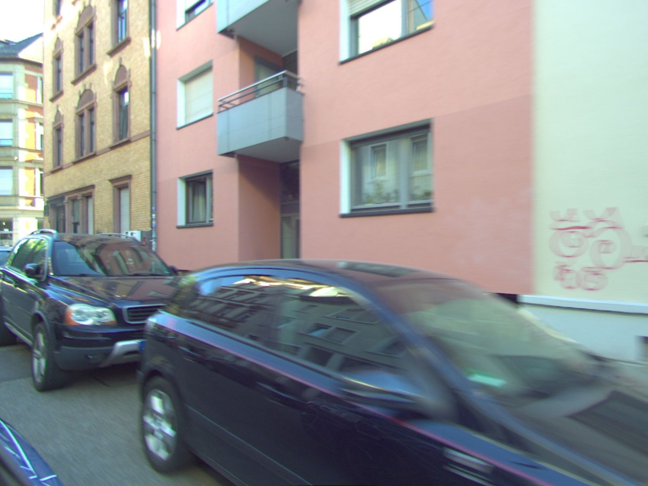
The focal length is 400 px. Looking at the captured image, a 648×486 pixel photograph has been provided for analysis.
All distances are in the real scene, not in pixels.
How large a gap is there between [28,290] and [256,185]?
558 centimetres

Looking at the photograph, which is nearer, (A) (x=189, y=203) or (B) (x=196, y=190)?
(A) (x=189, y=203)

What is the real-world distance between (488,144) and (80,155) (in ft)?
57.0

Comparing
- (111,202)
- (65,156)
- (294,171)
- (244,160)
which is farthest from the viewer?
(65,156)

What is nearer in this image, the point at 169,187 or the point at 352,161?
the point at 352,161

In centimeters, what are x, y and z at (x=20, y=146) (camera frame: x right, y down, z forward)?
(-2262, -704, 3088)

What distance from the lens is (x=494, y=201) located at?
5.41m

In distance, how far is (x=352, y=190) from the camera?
7413mm

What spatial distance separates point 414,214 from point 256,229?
183 inches

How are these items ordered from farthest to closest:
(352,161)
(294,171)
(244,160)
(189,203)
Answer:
(189,203), (294,171), (244,160), (352,161)

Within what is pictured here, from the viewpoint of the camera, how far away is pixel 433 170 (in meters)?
6.76

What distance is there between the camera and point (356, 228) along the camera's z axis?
7093 mm

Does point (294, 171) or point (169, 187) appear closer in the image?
point (294, 171)

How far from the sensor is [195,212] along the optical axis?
12094 mm

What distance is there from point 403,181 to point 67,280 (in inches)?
205

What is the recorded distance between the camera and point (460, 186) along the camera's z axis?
18.8 ft

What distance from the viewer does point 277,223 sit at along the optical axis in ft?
33.7

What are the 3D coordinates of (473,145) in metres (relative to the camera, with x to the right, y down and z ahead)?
(2.12, -1.34, 5.64)

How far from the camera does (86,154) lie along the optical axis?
16.5 meters

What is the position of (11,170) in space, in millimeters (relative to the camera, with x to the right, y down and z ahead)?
(-23320, -5264, 30960)

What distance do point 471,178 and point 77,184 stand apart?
16996mm

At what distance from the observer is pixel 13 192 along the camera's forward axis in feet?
101

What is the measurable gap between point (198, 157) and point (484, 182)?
25.2ft
